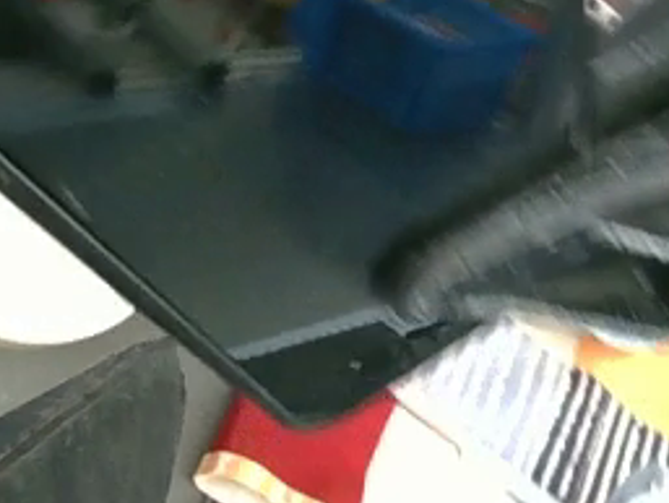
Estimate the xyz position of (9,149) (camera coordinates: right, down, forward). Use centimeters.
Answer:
(-3.5, -1.1, 11.7)

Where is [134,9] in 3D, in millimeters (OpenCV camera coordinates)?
(-21, -26, 111)

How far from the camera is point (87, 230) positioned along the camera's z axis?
13.4cm

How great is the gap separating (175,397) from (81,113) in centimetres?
5.1

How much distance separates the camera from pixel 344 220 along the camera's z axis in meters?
0.162

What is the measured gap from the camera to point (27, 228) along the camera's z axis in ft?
1.428

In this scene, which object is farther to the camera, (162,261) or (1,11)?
(162,261)

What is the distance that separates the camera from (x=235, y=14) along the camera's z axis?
11.8 cm

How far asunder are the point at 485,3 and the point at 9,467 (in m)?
0.081

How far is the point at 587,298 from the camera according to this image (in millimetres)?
202

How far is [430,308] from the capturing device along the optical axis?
0.592ft

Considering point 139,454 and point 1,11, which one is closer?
point 1,11

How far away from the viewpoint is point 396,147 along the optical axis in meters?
0.154

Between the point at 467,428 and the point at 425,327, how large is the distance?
0.394 metres

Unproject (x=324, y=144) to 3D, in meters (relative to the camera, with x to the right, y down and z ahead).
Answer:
(-0.001, -0.015, 0.146)

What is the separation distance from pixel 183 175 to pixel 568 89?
0.066 m

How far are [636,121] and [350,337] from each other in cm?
6.5

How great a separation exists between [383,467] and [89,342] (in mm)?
164

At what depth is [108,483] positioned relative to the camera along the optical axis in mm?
125

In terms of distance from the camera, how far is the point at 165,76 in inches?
4.76
